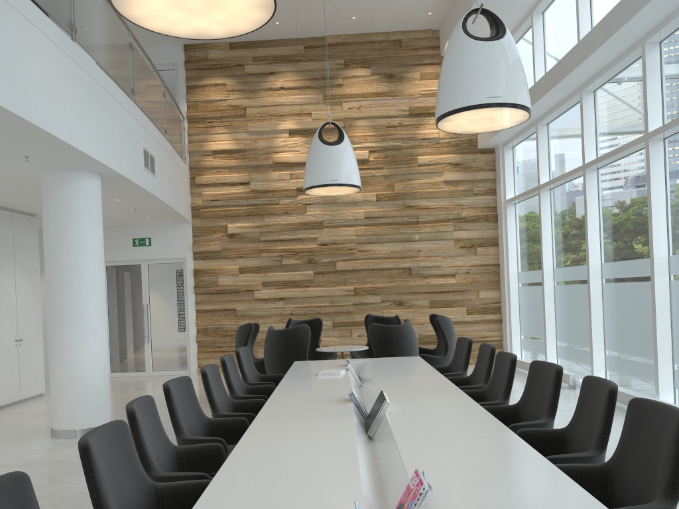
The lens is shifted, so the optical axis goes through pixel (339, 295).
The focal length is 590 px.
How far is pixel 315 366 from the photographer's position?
6439mm

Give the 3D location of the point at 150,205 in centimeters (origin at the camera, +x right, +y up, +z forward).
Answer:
(-310, 146, 963)

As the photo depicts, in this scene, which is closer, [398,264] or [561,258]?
[561,258]

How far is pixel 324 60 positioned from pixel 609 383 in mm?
10165

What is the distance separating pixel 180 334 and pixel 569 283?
24.6ft

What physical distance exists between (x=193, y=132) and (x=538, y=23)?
22.0 feet

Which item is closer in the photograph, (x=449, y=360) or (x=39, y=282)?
(x=449, y=360)

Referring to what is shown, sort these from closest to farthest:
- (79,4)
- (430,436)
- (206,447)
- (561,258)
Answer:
(430,436) → (206,447) → (79,4) → (561,258)

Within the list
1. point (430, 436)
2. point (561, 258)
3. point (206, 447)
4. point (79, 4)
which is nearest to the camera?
point (430, 436)

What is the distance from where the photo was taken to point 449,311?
11.7 m

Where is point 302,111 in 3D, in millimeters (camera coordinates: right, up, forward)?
(-754, 3694, 11828)

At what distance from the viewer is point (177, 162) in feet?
34.6

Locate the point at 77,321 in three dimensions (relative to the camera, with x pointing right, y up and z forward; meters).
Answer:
(-3.01, -0.30, 6.76)

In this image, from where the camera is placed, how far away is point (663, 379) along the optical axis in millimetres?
6647

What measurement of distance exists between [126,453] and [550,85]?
781 centimetres

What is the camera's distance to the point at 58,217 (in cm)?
672

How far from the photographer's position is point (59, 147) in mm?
5843

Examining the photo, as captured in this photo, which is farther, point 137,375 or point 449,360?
point 137,375

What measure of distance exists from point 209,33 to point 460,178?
29.0ft

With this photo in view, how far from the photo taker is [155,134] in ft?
29.2

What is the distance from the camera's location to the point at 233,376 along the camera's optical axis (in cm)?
575

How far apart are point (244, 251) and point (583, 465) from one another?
9643 mm

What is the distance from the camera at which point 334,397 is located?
14.6 ft
